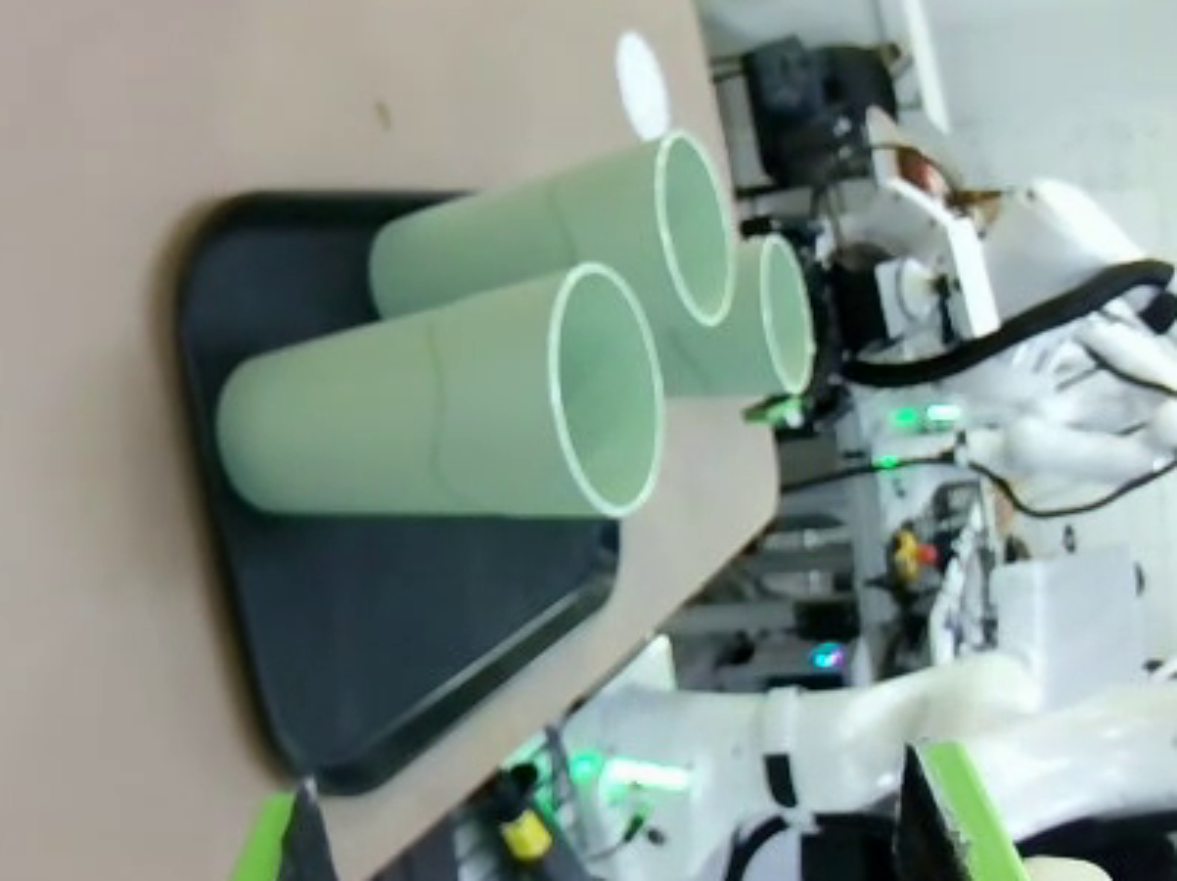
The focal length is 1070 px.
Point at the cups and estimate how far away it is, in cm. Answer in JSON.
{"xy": [441, 409], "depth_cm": 34.8}
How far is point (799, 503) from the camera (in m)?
2.185
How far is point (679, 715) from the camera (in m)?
0.943
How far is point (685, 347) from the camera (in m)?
0.521
